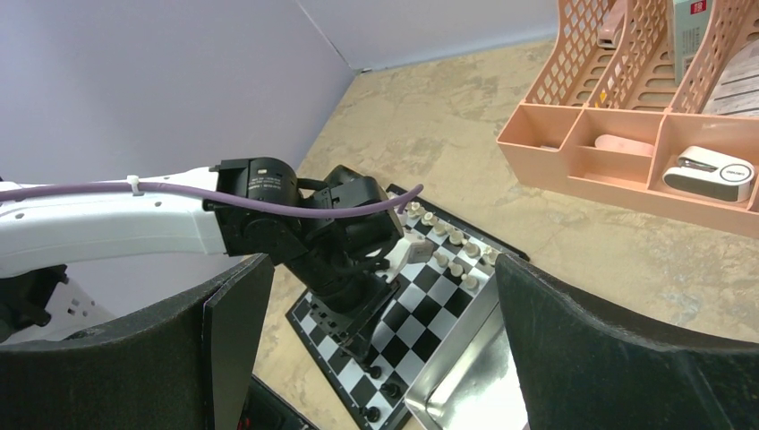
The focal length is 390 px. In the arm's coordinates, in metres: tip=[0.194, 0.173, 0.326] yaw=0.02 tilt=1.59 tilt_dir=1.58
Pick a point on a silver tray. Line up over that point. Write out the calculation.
Silver tray: pixel (462, 394)
Spot straight below the gripper: (579, 423)
Error right in the picture: about -0.111 m
Error up in the picture: about 0.042 m
Picture right, in the arm's axes = (cos(yaw), sin(yaw)) = (cos(0.02), sin(0.02)) = (1.000, 0.020)
Picture up, in the arm's axes = (-sin(yaw), cos(yaw)) = (-0.020, 1.000)
Move = error right * picture right + error up * picture up = -0.111 * (1.000, 0.020) + 0.042 * (-0.020, 1.000) = (-0.112, 0.040) m
Goal = tip + move = (0.194, 0.173) + (-0.112, 0.040) = (0.082, 0.213) m
Distance to move = sqrt((-0.112)^2 + 0.040^2) = 0.119 m
Lined up before moving (within 0.02 m)? 0.119 >= 0.02, so no
